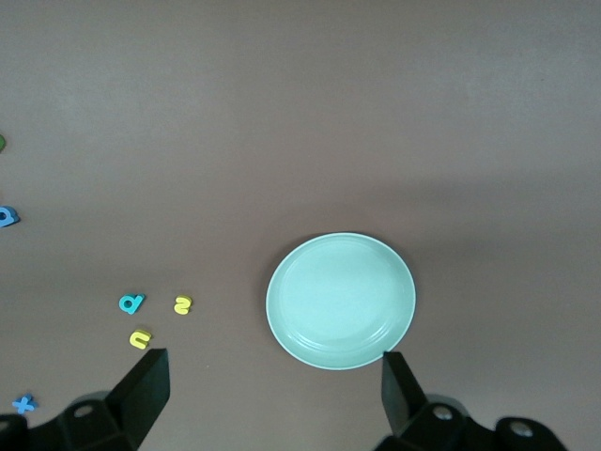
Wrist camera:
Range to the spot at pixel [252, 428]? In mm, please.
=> About 553 mm.
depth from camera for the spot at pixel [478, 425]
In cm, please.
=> About 10.5 cm.
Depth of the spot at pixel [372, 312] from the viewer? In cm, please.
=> About 50.5 cm.
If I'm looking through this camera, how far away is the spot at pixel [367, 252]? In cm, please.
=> About 48.1 cm.
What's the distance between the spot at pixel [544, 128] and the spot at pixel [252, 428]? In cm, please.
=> About 58.7 cm.
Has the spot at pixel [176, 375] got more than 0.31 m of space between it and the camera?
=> Yes.
